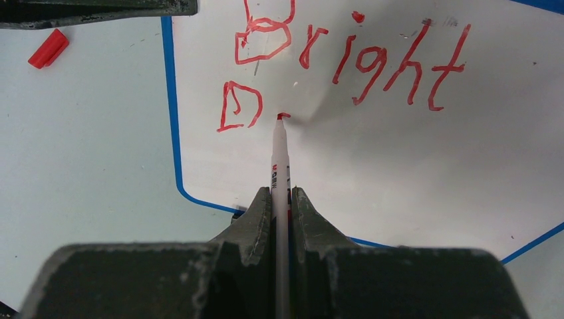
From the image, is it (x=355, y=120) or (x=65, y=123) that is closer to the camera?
(x=355, y=120)

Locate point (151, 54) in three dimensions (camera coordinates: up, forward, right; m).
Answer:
(0.105, 0.282, -0.132)

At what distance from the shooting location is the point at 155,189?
272 millimetres

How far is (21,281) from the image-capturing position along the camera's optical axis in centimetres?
25.9

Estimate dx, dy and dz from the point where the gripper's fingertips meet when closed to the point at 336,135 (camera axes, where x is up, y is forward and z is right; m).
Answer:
(0.034, 0.033, 0.034)

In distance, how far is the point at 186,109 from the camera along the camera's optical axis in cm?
18.6

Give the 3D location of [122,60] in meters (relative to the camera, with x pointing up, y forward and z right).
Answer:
(0.100, 0.280, -0.160)

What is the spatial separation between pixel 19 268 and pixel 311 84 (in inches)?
12.21

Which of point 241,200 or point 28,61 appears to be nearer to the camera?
point 241,200

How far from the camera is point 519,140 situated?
165mm

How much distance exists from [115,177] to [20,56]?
5.85 inches

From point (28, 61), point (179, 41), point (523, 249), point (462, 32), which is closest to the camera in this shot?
point (462, 32)

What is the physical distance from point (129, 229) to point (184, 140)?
12.6 centimetres

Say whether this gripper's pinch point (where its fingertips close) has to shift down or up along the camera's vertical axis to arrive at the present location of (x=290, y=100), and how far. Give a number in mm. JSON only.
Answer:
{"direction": "up", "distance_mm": 53}

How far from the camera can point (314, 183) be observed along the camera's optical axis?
21.7cm

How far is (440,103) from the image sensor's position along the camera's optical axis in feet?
0.516

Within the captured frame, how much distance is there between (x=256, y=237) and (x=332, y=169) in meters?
0.130

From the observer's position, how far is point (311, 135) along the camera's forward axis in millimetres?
187

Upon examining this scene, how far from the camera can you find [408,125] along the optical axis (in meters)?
0.170

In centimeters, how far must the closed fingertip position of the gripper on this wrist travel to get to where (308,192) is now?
7.8

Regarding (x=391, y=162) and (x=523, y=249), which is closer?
(x=391, y=162)

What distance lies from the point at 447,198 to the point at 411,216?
0.102 ft

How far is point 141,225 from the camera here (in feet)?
0.882

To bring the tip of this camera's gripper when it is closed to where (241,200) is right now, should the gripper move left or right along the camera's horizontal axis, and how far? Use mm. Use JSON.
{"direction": "left", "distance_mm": 36}

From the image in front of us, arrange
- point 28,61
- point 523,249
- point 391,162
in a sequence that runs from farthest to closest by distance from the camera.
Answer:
point 28,61 → point 523,249 → point 391,162

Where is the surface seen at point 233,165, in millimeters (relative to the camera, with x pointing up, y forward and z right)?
(-4, 216, -38)

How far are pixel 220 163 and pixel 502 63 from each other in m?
0.180
